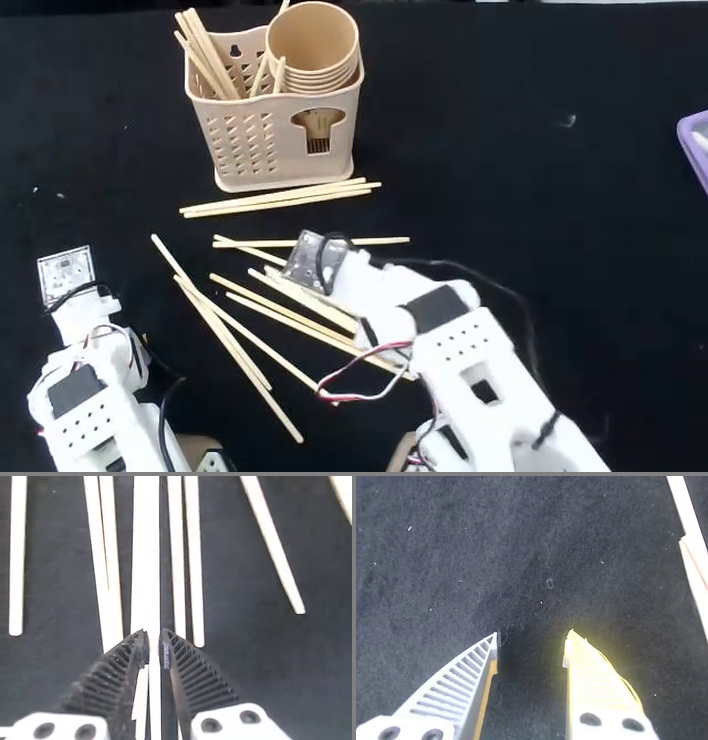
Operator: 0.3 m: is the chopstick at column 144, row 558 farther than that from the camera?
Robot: nope
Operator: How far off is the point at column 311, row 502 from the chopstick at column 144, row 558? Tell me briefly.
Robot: Straight line: 0.103 m.
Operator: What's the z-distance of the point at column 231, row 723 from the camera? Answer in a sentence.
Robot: The point at column 231, row 723 sits about 0.074 m away.
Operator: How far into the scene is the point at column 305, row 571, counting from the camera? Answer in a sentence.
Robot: The camera is 0.155 m from the point at column 305, row 571.
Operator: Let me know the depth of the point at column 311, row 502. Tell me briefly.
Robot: 0.146 m, roughly.
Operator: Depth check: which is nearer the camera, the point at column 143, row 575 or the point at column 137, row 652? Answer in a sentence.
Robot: The point at column 137, row 652 is nearer.
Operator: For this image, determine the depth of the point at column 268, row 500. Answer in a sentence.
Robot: It's about 0.142 m away.
